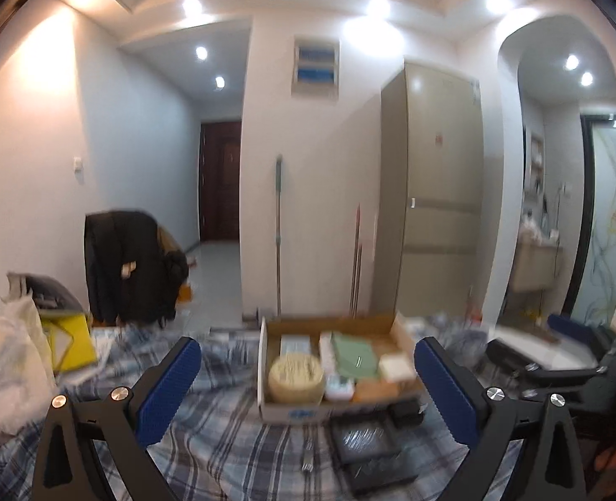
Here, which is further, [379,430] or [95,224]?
[95,224]

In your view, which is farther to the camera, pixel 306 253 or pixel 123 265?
pixel 306 253

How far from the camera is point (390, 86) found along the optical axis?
131.6cm

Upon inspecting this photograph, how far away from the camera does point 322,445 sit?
22.2cm

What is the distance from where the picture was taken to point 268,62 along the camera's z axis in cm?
142.7

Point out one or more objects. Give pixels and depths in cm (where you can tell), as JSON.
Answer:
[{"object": "round tin", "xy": [296, 376], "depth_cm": 27.9}, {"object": "cardboard box", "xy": [267, 358]}, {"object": "green pouch", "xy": [353, 353], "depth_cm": 36.6}, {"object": "white box", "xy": [394, 366], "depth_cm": 33.3}]

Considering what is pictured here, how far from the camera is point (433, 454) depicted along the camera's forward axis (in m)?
0.195

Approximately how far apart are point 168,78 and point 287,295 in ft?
9.885

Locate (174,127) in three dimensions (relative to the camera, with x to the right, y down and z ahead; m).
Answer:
(-1.795, -1.673, 2.842)

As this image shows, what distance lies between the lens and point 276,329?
41.1 cm

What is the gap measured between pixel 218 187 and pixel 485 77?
4.003 metres

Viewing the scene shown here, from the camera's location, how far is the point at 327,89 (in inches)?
59.15

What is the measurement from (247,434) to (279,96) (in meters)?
1.784

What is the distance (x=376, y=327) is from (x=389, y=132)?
137.6cm

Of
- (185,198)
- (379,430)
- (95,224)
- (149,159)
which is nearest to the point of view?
(379,430)

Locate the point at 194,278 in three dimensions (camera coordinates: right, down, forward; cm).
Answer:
(-127.8, 29.8, 267.4)

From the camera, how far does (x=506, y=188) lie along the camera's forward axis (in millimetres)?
1295

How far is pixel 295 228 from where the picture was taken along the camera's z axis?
1.705m
